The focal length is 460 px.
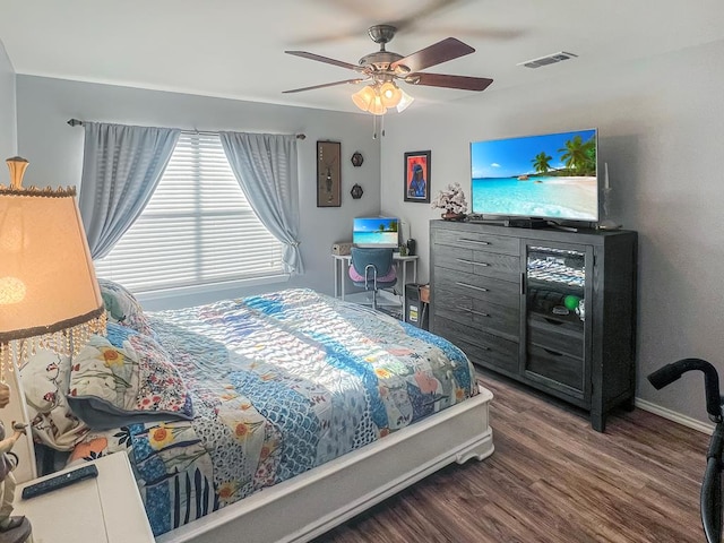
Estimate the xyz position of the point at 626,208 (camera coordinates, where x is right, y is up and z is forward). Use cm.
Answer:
(185, 44, 323)

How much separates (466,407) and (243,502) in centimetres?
130

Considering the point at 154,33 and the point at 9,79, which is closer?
the point at 154,33

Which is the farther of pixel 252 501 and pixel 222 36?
pixel 222 36

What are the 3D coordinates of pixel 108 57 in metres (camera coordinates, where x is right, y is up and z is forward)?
(-1.67, 1.41, 3.03)

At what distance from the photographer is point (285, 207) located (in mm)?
4840

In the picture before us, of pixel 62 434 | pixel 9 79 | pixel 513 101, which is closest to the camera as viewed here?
pixel 62 434

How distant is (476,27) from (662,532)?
2648 millimetres

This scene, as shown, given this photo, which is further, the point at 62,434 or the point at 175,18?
the point at 175,18

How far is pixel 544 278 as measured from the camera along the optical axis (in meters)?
3.26

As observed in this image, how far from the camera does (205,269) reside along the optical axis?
4.54m

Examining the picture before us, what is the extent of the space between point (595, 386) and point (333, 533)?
6.25ft

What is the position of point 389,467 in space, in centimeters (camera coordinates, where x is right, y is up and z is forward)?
(14, -97, 227)

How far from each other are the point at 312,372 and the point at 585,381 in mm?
1872

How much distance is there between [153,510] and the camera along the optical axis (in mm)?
1621

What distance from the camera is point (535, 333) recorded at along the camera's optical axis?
11.0 ft

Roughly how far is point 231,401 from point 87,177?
110 inches

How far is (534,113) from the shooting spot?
377cm

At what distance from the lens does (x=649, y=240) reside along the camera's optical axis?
3107 mm

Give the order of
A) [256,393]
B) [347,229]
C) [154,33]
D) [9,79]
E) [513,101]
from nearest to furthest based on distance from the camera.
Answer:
[256,393] → [154,33] → [9,79] → [513,101] → [347,229]

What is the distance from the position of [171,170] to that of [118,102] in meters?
0.68

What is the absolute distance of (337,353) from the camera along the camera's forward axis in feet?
8.38

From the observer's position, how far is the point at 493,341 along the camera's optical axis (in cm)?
366
